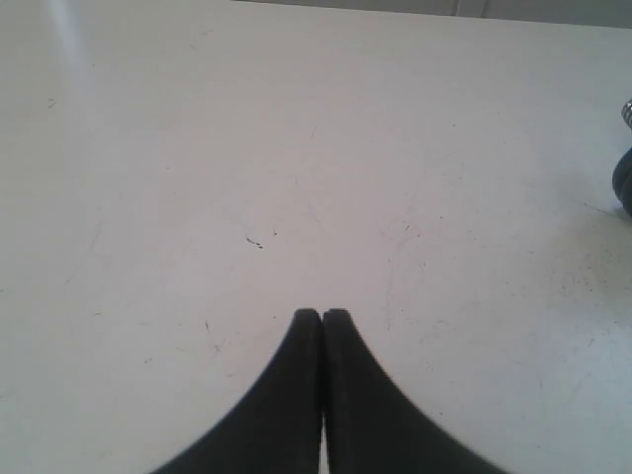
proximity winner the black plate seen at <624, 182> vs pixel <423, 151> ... The black plate seen at <624, 182>.
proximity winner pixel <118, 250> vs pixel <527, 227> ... Pixel <118, 250>.
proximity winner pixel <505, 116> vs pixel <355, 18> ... Pixel <505, 116>.
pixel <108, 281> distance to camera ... 28.7cm.
